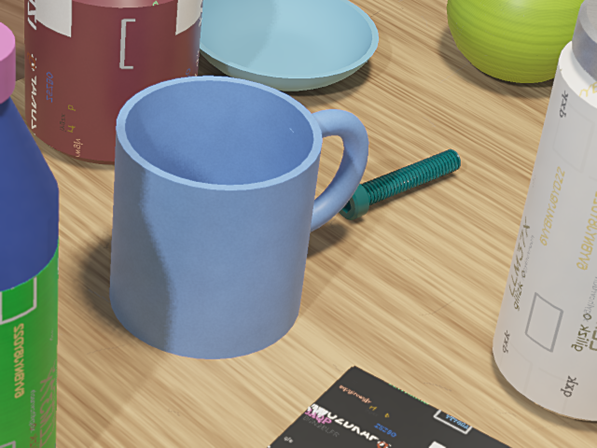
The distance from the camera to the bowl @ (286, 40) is 738 mm.
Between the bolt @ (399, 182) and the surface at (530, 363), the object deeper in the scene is the bolt @ (399, 182).
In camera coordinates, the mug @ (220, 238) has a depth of 523 mm.
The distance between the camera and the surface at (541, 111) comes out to 718 mm.
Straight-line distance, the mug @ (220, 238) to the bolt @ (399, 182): 138 mm.
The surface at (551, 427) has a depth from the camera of 545 mm.
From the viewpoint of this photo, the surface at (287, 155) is 571 mm away.
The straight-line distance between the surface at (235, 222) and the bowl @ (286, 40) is 236 mm.
